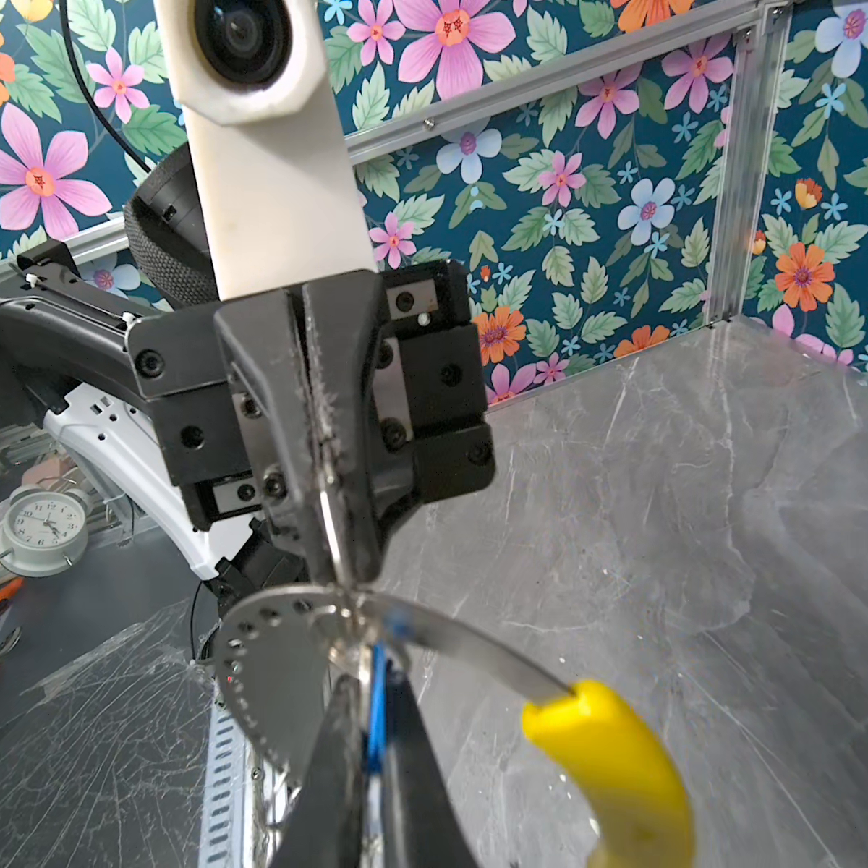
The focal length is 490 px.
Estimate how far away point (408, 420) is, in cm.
14.1
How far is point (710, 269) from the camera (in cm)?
79.0
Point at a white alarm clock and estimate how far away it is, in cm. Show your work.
Position in the image: (40, 547)
Edge pixels: (41, 490), (41, 576)
Size in pixels = 576 − 490 = 86 px
Actual size ≈ 11.9 cm
Distance = focal length × actual size ÷ size in pixels = 490 × 11.9 ÷ 86 = 67.8 cm
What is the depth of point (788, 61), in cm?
60.7
